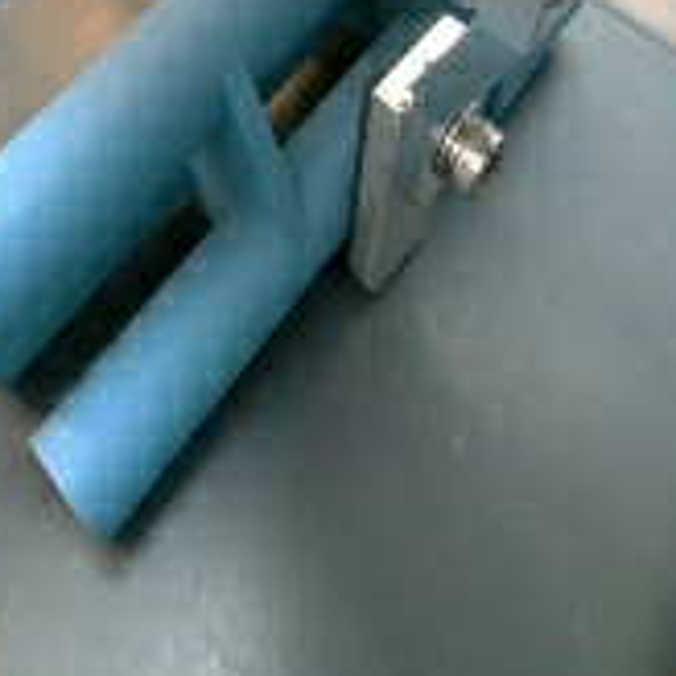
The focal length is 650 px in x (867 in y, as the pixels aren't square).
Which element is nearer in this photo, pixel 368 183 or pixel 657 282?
pixel 368 183

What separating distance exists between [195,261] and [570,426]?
76 millimetres

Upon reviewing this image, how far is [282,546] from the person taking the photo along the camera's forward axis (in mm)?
118

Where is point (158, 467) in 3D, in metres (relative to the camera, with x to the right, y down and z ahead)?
(-0.032, 0.018, 0.114)

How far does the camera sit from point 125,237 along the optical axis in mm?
104

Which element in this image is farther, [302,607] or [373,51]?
[373,51]

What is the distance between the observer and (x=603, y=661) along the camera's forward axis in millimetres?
115

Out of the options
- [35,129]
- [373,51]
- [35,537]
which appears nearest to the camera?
[35,129]

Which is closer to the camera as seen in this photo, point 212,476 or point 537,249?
point 212,476

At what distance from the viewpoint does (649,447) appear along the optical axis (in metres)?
0.131

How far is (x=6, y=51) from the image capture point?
0.163 m

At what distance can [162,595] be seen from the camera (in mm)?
113

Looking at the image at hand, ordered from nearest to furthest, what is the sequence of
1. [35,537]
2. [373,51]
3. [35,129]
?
[35,129] < [35,537] < [373,51]

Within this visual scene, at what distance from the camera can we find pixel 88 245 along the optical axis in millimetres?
98

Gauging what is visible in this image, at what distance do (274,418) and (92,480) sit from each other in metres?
0.037

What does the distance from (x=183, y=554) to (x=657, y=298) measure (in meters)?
0.105

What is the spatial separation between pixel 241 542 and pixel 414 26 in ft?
0.288

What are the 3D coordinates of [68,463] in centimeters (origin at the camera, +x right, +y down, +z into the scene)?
(-4.5, 1.6, 10.4)

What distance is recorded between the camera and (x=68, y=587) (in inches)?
4.43

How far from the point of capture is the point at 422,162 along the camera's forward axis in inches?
4.39

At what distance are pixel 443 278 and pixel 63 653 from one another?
0.304 ft

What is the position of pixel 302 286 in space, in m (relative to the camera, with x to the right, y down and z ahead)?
(-0.007, -0.008, 0.124)

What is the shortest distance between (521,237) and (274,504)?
7.2 cm
